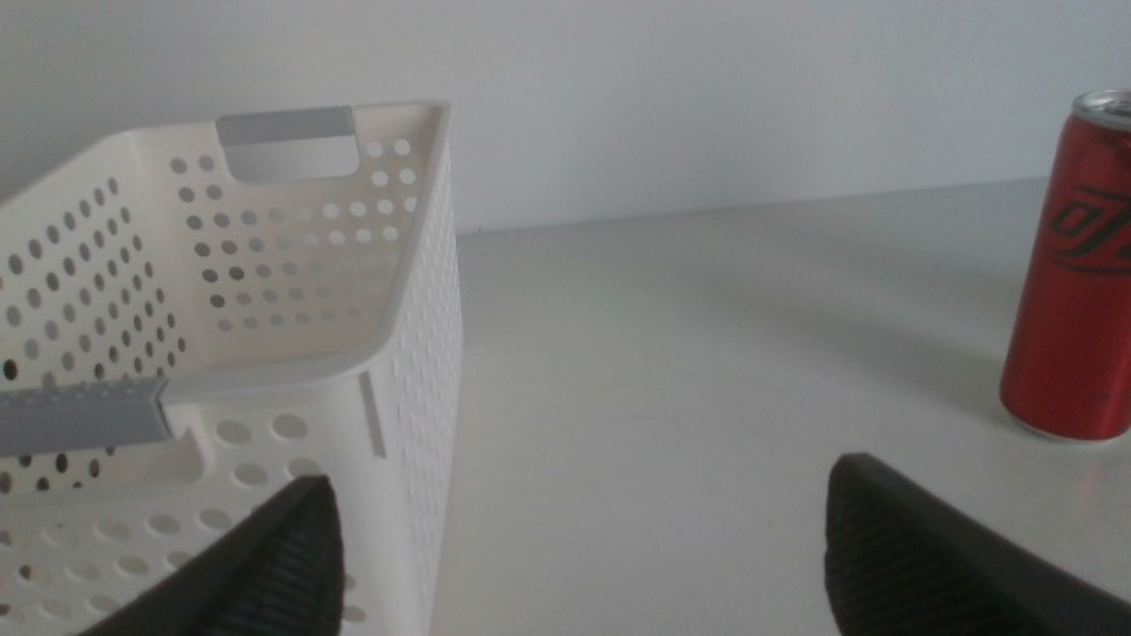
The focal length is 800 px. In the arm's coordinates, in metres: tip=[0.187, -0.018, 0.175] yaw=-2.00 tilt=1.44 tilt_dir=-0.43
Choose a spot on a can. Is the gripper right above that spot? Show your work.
Can: at (1073, 265)
Spot straight below the gripper: below the picture
Error right in the picture ≈ 0.205 m
Error up in the picture ≈ 0.213 m
Picture right, in the arm's axes = (cos(yaw), sin(yaw)) = (cos(-2.00), sin(-2.00)) = (-0.416, -0.909)
Picture up, in the arm's axes = (-sin(yaw), cos(yaw)) = (0.909, -0.416)
Move = error right * picture right + error up * picture up = 0.205 * (-0.416, -0.909) + 0.213 * (0.909, -0.416) = (0.108, -0.275) m
Target = tip + move = (0.187, -0.018) + (0.108, -0.275) = (0.295, -0.293) m
Distance to move = sqrt(0.108^2 + (-0.275)^2) = 0.295 m
Lined up (within 0.02 m)? 0.295 >= 0.02, so no
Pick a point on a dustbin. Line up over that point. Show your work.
Dustbin: at (267, 336)
Spot straight below the gripper: below the picture
Error right in the picture ≈ -0.190 m
Error up in the picture ≈ 0.335 m
Picture right, in the arm's axes = (cos(yaw), sin(yaw)) = (cos(-2.00), sin(-2.00)) = (-0.416, -0.909)
Picture up, in the arm's axes = (-sin(yaw), cos(yaw)) = (0.909, -0.416)
Move = error right * picture right + error up * picture up = -0.190 * (-0.416, -0.909) + 0.335 * (0.909, -0.416) = (0.384, 0.033) m
Target = tip + move = (0.187, -0.018) + (0.384, 0.033) = (0.571, 0.015) m
Distance to move = sqrt(0.384^2 + 0.033^2) = 0.385 m
Lined up before moving (within 0.02 m)? 0.385 >= 0.02, so no
